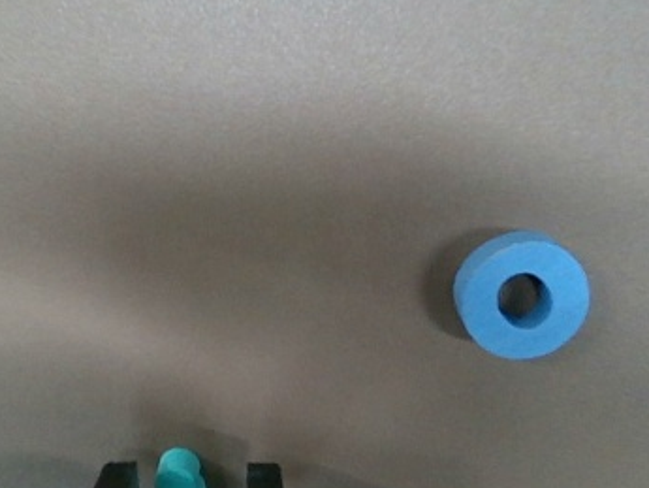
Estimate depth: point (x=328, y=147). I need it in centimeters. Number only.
14.5
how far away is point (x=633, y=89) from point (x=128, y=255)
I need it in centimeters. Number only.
10.4
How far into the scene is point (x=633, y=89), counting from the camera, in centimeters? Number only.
14.6
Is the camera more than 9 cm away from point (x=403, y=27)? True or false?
true
